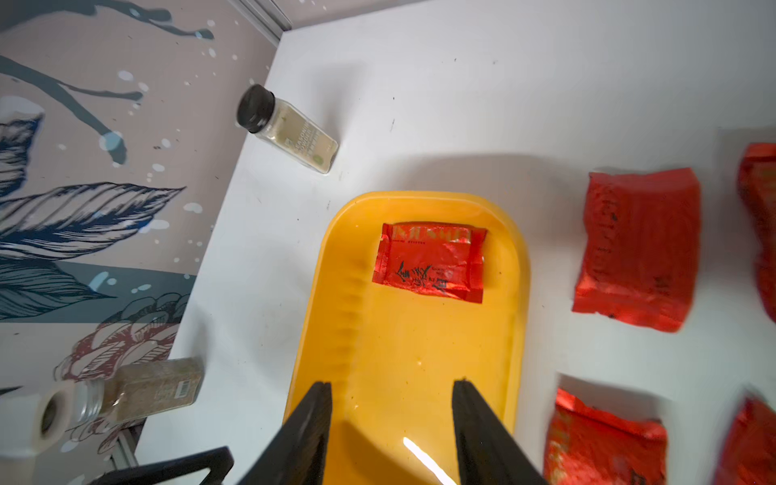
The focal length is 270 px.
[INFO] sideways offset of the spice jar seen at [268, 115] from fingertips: 11.9cm left.
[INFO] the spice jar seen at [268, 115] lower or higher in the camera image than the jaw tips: Higher.
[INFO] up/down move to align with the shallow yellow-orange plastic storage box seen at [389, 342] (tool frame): 10.3cm down.
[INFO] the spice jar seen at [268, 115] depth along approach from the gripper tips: 22.1cm.
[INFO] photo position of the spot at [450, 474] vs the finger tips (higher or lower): Lower.
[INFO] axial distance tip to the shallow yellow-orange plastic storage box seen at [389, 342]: 12.3cm.
